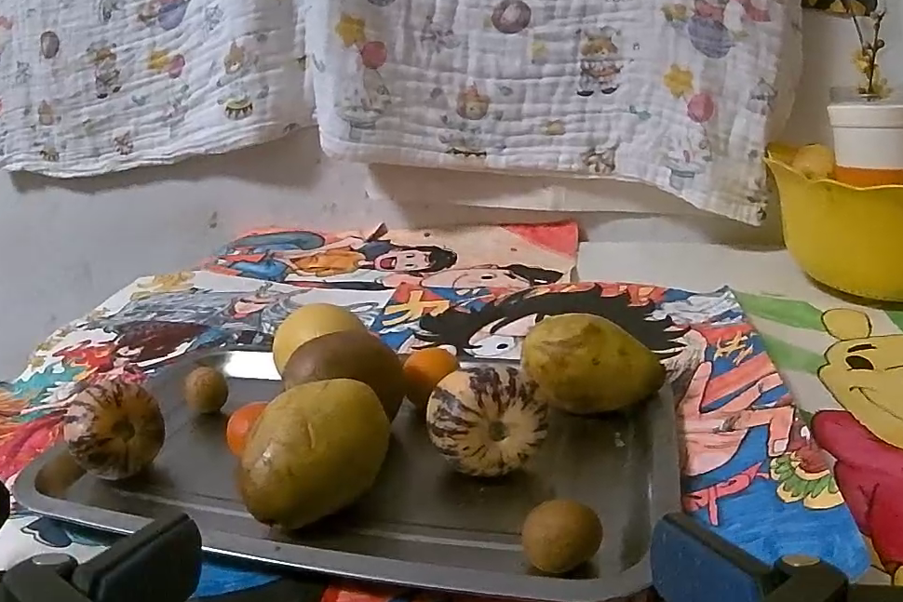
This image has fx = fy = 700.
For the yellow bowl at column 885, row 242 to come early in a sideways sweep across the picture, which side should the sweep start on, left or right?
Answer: right
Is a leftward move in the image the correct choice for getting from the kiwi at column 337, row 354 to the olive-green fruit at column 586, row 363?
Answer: no
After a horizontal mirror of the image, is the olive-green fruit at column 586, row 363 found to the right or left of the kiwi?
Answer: left
